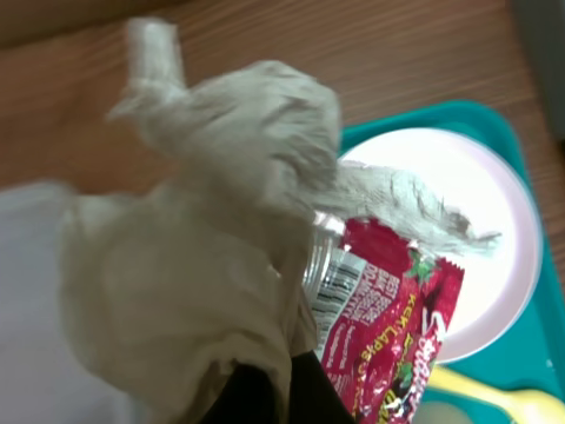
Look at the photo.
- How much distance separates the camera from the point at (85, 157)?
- approximately 341 millimetres
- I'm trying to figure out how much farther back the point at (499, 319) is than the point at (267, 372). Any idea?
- approximately 234 millimetres
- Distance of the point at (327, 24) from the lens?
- approximately 337 millimetres
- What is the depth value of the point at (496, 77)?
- approximately 330 millimetres
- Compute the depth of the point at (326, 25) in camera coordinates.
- approximately 337 millimetres
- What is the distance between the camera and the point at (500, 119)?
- approximately 311 millimetres
